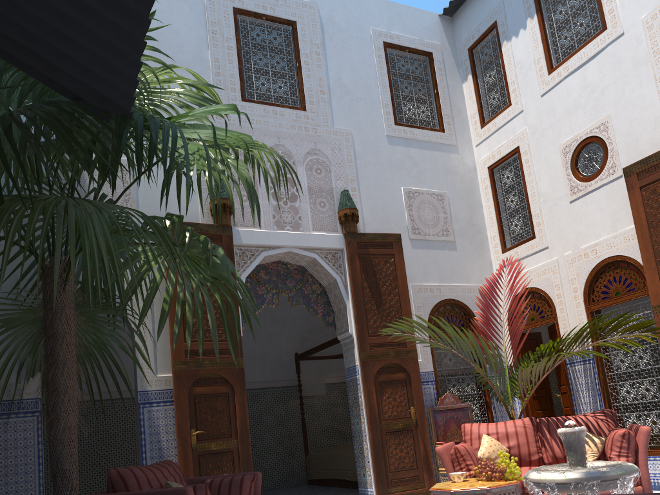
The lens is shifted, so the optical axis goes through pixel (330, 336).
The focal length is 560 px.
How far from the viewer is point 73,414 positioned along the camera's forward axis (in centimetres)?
294

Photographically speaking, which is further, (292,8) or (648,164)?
(292,8)

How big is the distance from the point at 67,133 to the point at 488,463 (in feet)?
9.59

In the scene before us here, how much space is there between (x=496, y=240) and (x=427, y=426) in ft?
7.18

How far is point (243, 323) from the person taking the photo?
5.01m

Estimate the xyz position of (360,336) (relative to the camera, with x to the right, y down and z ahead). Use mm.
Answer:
(275, -5, 5079)

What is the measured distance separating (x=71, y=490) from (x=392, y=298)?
3265mm

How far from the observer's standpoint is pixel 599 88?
15.7 ft

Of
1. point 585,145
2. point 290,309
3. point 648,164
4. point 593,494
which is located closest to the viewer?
point 593,494

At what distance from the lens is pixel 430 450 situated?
16.7 feet

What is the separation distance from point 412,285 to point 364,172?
1213 mm

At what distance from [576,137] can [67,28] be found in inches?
172

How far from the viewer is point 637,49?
447 centimetres

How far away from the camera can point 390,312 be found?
5.24 metres

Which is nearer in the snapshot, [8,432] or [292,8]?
[8,432]

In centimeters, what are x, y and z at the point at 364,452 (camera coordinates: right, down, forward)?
(31, 103, 502)

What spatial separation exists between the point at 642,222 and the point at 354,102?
2934 millimetres

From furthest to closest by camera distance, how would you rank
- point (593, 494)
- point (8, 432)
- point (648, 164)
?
point (648, 164) → point (8, 432) → point (593, 494)

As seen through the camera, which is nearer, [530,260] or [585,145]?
[585,145]

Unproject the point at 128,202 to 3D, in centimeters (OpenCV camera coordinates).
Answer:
(-161, -108, 451)

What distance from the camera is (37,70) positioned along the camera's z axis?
230 centimetres

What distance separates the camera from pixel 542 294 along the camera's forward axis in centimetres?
542

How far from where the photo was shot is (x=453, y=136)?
6.15 meters
